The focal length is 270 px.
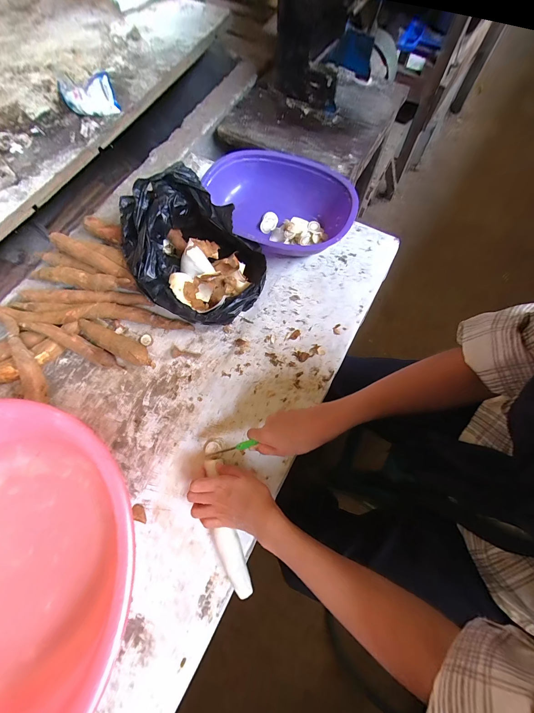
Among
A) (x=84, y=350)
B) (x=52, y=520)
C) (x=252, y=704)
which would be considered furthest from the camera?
(x=252, y=704)

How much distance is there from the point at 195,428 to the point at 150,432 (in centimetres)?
7.9

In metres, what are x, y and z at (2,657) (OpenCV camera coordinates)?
(-0.342, 0.389, 0.354)

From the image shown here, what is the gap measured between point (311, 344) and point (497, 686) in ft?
1.335

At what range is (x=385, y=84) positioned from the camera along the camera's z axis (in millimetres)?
695

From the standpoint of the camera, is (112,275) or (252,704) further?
(252,704)

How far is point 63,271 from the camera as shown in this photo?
0.523m

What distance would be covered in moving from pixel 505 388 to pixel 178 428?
43.9 centimetres

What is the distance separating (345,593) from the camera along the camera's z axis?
0.900 feet

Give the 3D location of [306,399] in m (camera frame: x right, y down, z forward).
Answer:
(0.068, 0.074, 0.470)

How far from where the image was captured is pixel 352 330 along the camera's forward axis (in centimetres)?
51.1

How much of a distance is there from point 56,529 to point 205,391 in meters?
0.296

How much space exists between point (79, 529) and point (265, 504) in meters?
0.292

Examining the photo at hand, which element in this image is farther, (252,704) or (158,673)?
(252,704)

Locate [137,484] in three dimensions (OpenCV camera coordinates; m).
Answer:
(-0.207, 0.204, 0.437)

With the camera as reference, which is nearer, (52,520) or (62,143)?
(52,520)

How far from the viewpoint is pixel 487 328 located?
27.7 centimetres

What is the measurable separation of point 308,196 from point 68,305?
0.531 m

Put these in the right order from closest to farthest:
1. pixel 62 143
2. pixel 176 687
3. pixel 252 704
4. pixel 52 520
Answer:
1. pixel 176 687
2. pixel 52 520
3. pixel 62 143
4. pixel 252 704

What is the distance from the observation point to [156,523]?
1.366ft

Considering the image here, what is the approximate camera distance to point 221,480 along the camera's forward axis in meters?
0.378

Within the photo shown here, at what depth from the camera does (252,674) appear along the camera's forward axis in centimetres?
91.5

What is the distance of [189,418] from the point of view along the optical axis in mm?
465
